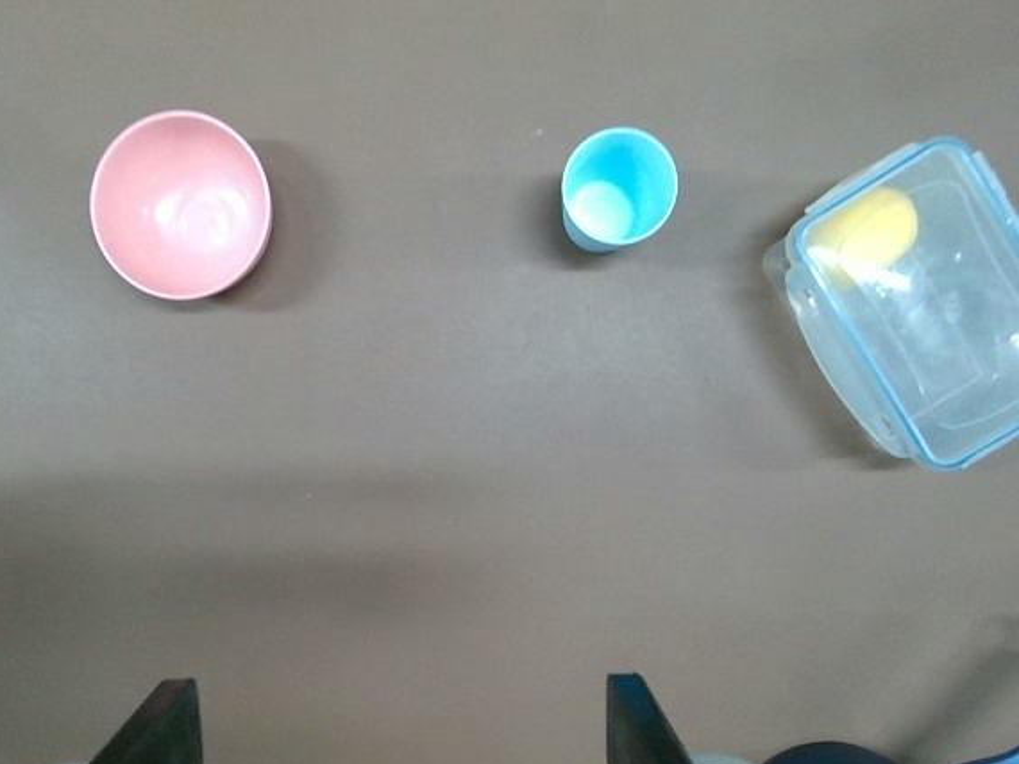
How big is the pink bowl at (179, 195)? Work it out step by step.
Real span ~ 13.5 cm
Edges: (180, 111), (180, 299)
Span in the image = 299 - 111 = 188 px
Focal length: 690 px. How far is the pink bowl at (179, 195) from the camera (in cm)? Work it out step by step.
Distance from the camera = focal length * real span / span in the image = 690 * 13.5 / 188 = 49.5 cm
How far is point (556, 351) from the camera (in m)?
0.547
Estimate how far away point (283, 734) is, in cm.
58.0
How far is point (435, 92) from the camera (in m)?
0.538
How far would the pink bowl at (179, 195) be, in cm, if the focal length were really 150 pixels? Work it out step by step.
Distance from the camera = focal length * real span / span in the image = 150 * 13.5 / 188 = 10.8 cm
